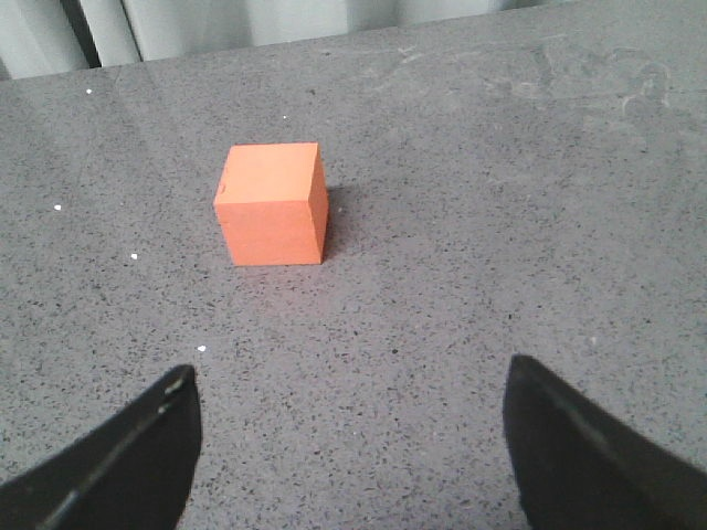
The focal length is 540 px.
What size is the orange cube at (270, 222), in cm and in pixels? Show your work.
Physical size ≈ 8.1 cm
Opposite edges: (268, 145), (272, 264)
Size in pixels = √((272 - 268)² + (264 - 145)²) = 119 px
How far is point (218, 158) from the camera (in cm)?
46.9
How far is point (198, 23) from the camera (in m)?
0.595
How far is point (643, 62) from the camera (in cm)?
50.5
